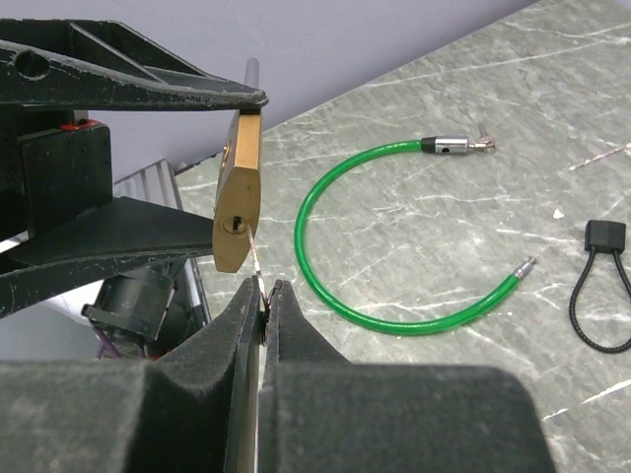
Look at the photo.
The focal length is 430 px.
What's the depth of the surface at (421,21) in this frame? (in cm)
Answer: Around 67.3 cm.
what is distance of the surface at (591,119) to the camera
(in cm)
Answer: Around 56.4 cm.
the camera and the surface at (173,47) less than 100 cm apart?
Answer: Yes.
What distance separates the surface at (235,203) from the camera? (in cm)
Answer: Around 15.6 cm.
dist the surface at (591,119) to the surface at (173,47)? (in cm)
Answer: Around 54.7 cm.
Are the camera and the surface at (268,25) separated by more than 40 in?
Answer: No.
